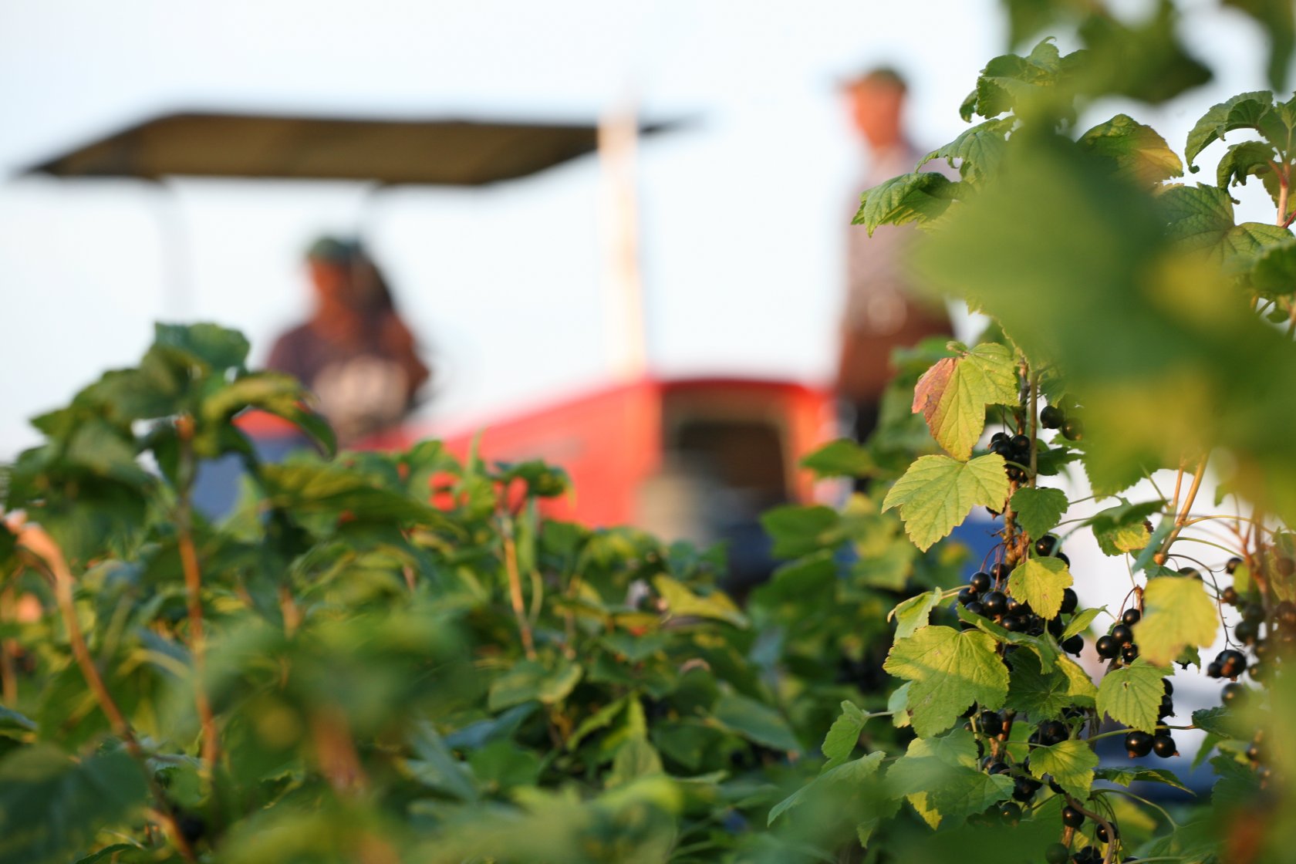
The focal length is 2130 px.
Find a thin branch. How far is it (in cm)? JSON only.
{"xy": [194, 596], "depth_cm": 139.0}
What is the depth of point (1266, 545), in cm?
146.7
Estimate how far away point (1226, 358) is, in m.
1.026
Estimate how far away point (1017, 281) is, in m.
1.011
